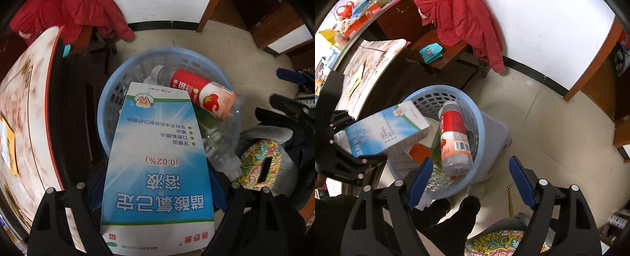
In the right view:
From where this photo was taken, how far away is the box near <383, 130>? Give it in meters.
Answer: About 0.164 meters from the camera.
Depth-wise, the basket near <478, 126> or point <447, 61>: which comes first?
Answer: It's the basket near <478, 126>.
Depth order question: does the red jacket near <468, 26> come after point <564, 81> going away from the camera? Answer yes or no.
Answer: no
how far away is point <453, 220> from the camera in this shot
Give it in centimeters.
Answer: I'd say 43.8 centimeters.
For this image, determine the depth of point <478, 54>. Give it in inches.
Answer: Depth: 27.2 inches.
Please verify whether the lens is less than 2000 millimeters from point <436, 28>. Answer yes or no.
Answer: yes
